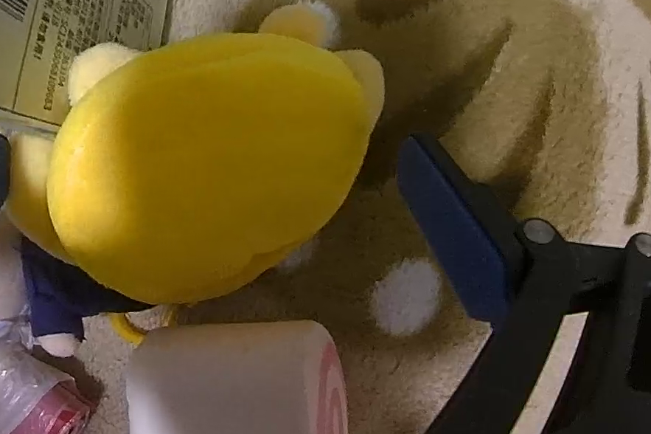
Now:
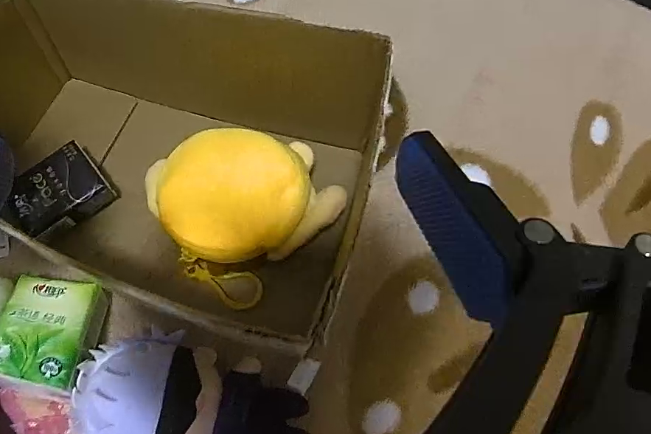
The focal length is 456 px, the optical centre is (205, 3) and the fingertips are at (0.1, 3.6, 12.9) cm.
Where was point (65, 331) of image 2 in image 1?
out of view
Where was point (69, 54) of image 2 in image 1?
out of view
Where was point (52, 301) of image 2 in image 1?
out of view
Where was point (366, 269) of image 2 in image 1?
[207, 3]
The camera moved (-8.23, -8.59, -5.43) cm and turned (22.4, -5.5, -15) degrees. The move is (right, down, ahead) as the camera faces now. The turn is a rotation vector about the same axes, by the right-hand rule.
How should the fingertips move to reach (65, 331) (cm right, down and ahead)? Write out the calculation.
Same point in image 1: out of view, so can't triangulate
Depth by eye: about 18.4 cm
Right of the camera: about -7.3 cm
Down from the camera: about 17.1 cm
Offset = (right, down, depth) - fingertips = (-7.3, 17.1, 18.4) - (0.1, 3.6, 12.9) = (-7.4, 13.5, 5.5) cm
Between the fingers? no
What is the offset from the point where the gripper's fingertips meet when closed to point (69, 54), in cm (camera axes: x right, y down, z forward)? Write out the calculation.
Same point in image 1: out of view, so can't triangulate
Depth by eye: about 33.7 cm
Right of the camera: about -10.4 cm
Down from the camera: about 3.9 cm
Offset = (right, down, depth) - fingertips = (-10.4, 3.9, 33.7) - (0.1, 3.6, 12.9) = (-10.5, 0.3, 20.8) cm
Between the fingers? no
